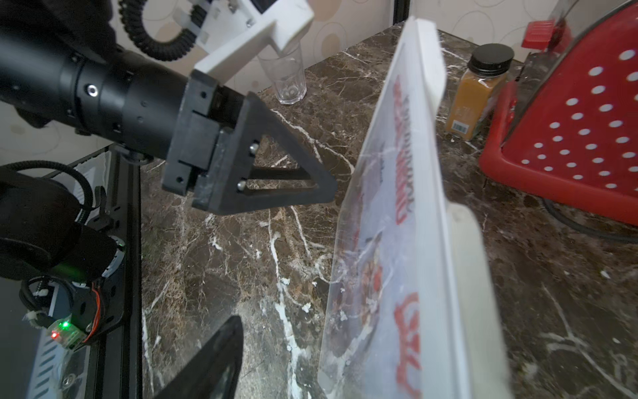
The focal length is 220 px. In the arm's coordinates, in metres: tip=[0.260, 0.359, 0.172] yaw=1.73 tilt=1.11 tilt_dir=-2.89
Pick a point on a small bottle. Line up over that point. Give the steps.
Small bottle: at (481, 83)
Spot straight below the gripper: (346, 354)
Gap right in the picture ≈ 0.185 m
Gap up in the picture ≈ 0.249 m
Picture right, in the arm's axes = (cos(yaw), sin(yaw)) = (cos(1.73), sin(1.73)) = (-0.159, 0.987)
Picture up, in the arm's axes = (-sin(yaw), cos(yaw)) = (-0.987, -0.159)
Move = gap right * picture right + gap up * picture up = 0.185 * (-0.159, 0.987) + 0.249 * (-0.987, -0.159) = (-0.275, 0.143) m
Target = tip + move = (0.260, 0.359) + (-0.275, 0.143) = (-0.015, 0.502) m
Length of the move = sqrt((-0.275)^2 + 0.143^2) = 0.310 m
Lined up before moving (within 0.02 m)? 0.310 >= 0.02, so no
